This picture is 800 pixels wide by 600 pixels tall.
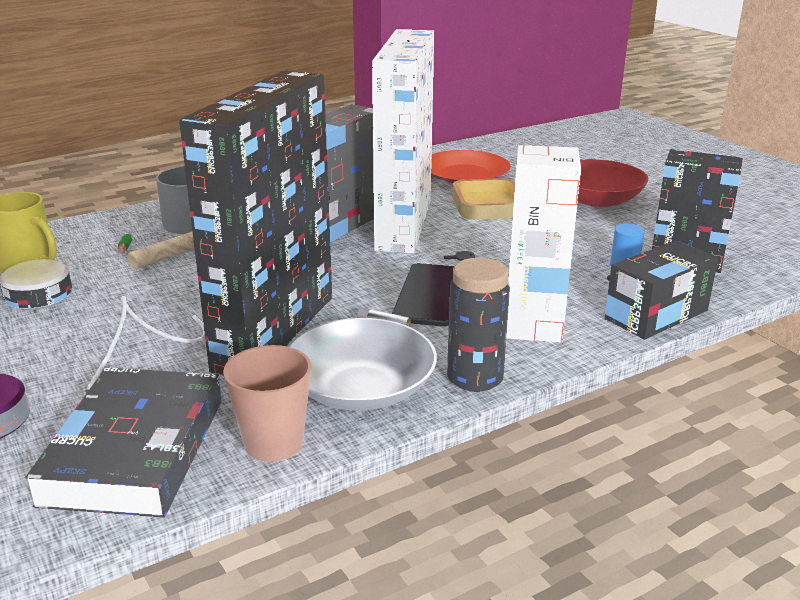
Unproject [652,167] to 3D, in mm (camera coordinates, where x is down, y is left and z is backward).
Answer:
(-242, -461, -1595)

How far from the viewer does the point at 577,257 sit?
4.135 feet

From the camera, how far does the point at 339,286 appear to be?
117.8 centimetres

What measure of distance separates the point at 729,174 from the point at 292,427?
686 mm

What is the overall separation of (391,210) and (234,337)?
375 millimetres

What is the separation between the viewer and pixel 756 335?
2.397m

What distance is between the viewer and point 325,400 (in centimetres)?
88.6

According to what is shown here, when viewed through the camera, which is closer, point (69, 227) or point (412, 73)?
point (412, 73)

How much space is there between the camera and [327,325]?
1007 mm

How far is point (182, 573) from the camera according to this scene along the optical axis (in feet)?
5.334

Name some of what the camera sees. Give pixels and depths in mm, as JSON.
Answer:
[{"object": "box", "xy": [402, 138], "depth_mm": 1189}]

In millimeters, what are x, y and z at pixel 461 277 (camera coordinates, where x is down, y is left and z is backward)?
(-23, -63, -901)

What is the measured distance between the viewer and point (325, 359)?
39.17 inches

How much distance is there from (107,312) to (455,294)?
476 millimetres

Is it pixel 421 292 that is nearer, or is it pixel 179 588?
pixel 421 292

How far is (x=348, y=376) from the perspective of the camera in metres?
0.978

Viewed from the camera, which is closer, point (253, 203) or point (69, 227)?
point (253, 203)

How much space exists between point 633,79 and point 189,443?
4.470m
